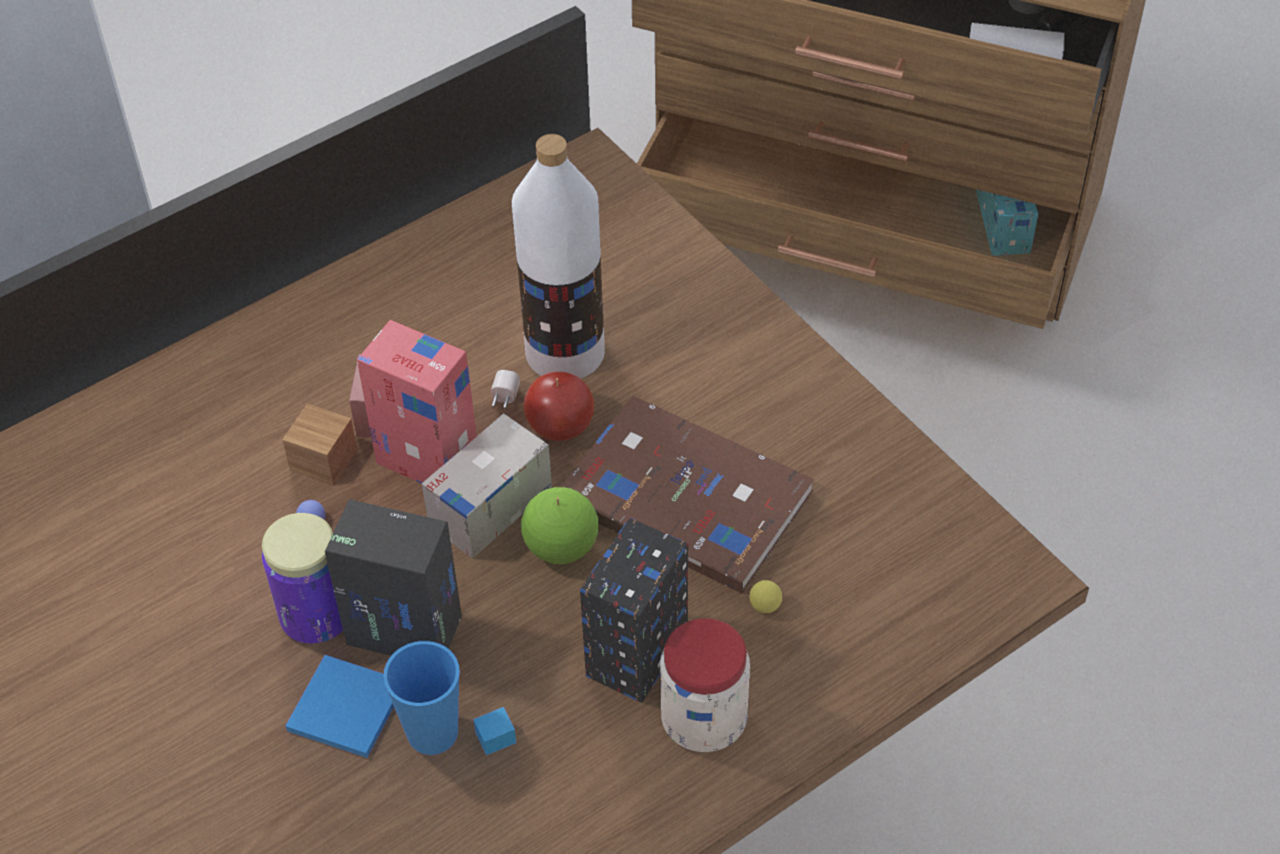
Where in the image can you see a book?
(691, 490)

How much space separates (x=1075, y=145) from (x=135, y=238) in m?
1.489

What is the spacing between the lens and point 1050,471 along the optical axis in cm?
313.1

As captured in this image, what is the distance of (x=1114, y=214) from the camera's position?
3.479m

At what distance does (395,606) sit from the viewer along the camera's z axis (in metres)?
1.910

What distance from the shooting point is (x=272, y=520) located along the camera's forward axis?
209.3 centimetres

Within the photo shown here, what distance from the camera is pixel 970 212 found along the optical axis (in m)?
3.300

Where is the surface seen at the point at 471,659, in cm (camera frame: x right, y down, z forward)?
(-16.6, 22.9, 198.2)

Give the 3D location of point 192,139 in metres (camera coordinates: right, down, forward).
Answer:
(-0.808, -0.519, 3.634)

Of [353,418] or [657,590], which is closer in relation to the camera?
[657,590]

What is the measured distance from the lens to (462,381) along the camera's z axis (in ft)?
6.658

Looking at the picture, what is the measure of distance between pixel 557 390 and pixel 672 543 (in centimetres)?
29.6

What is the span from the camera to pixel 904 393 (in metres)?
3.234

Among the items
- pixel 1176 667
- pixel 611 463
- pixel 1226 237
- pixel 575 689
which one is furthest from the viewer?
pixel 1226 237

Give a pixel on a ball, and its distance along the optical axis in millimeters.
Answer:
(765, 596), 1988 millimeters

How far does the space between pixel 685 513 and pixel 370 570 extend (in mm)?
357

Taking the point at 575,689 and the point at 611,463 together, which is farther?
the point at 611,463

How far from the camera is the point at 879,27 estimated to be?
9.375ft

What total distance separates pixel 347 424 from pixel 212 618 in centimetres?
24.6
